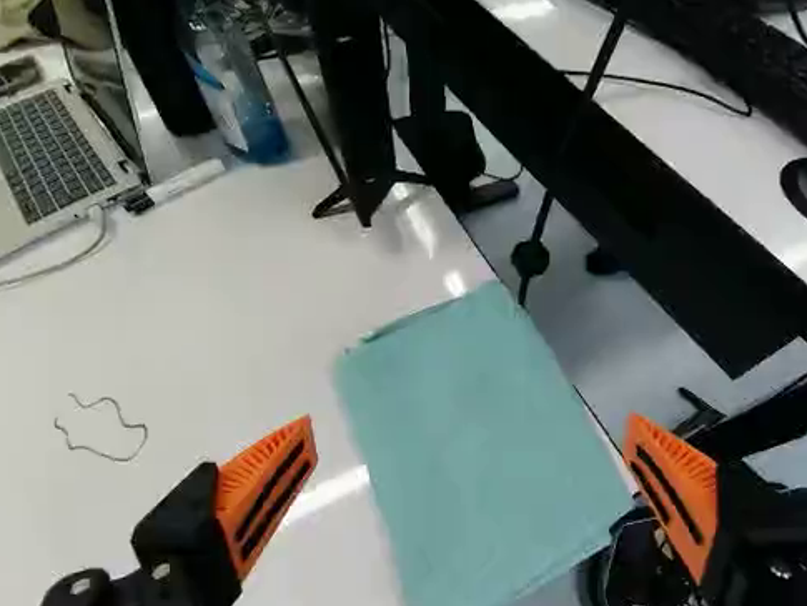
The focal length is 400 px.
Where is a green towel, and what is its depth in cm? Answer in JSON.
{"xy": [500, 485], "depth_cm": 31.8}
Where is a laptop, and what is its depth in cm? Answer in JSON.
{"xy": [19, 168], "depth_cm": 46.8}
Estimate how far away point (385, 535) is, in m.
0.304
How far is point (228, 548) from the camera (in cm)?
11.9
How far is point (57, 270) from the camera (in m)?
0.412
